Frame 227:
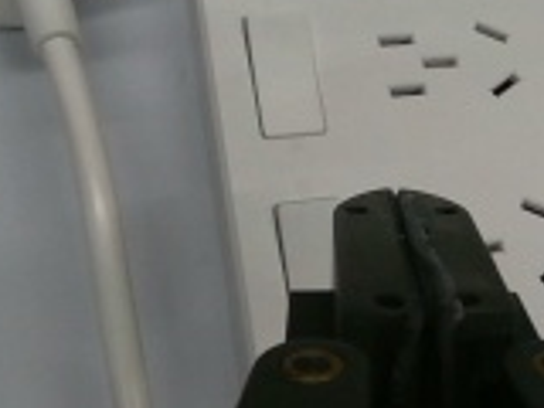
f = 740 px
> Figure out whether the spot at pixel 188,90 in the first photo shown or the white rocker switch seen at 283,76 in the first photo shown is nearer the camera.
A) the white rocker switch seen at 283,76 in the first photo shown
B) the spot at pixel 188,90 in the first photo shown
A) the white rocker switch seen at 283,76 in the first photo shown
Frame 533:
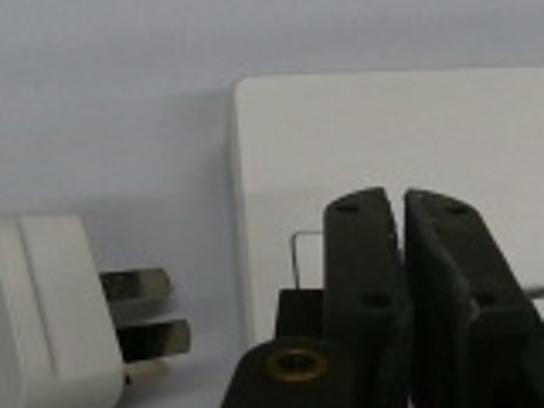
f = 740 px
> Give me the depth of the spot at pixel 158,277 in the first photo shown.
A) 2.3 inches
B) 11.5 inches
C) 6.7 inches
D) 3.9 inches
C) 6.7 inches
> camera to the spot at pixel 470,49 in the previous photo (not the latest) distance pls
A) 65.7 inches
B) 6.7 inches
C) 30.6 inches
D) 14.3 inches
B) 6.7 inches
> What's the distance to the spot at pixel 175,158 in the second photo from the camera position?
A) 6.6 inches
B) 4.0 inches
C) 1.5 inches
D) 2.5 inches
A) 6.6 inches
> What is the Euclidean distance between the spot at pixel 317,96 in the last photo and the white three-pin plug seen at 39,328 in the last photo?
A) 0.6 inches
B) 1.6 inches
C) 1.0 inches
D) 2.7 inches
D) 2.7 inches
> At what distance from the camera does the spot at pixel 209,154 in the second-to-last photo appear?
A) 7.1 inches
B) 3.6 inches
A) 7.1 inches
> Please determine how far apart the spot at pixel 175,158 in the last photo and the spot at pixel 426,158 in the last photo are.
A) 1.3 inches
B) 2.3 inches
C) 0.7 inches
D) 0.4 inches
B) 2.3 inches
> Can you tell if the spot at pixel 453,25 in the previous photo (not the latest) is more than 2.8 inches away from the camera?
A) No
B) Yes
B) Yes
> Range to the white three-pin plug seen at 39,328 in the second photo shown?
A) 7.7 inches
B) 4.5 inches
B) 4.5 inches
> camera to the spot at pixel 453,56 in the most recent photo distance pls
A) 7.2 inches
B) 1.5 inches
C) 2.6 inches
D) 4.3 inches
A) 7.2 inches
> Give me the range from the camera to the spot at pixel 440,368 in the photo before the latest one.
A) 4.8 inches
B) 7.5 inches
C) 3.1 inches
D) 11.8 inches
C) 3.1 inches
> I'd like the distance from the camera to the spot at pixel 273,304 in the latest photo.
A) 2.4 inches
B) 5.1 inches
B) 5.1 inches
